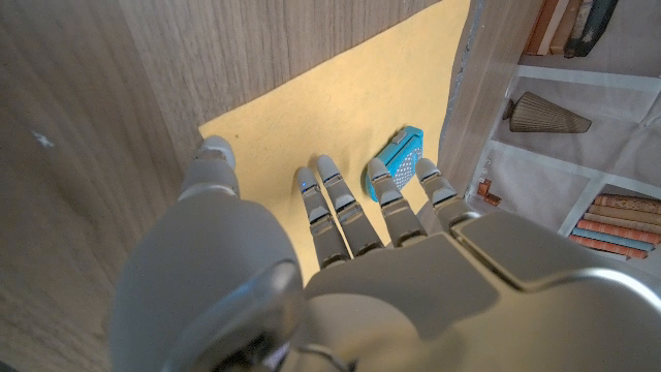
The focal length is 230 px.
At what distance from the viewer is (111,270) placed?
0.133 metres

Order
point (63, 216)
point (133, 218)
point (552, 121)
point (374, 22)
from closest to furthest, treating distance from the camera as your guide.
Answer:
point (63, 216), point (133, 218), point (374, 22), point (552, 121)

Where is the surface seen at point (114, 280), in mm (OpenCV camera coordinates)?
(-126, 48, 137)

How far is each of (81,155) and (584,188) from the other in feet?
2.351

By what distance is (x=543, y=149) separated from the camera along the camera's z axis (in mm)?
479

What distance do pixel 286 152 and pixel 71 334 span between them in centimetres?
16.4

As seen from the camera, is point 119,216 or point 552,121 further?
point 552,121

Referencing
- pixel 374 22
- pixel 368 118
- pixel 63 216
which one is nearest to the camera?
pixel 63 216

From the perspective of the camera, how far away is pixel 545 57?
428 millimetres

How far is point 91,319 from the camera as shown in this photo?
0.452 ft

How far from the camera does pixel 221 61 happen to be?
12.5 cm

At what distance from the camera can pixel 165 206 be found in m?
0.138

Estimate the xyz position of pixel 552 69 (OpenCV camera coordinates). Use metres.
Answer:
(0.422, -0.209, 0.428)

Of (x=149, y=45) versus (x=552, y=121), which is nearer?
(x=149, y=45)

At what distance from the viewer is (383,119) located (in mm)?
243

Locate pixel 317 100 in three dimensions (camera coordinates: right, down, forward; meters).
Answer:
(-0.006, -0.065, 0.178)

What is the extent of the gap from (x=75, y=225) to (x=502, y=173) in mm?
709

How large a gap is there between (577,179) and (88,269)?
0.718m

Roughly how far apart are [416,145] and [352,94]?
10.1cm

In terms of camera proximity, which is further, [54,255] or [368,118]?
[368,118]

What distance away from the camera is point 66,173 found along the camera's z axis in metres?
0.104

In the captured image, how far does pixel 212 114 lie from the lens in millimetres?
134

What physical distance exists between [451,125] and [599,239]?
41.2cm
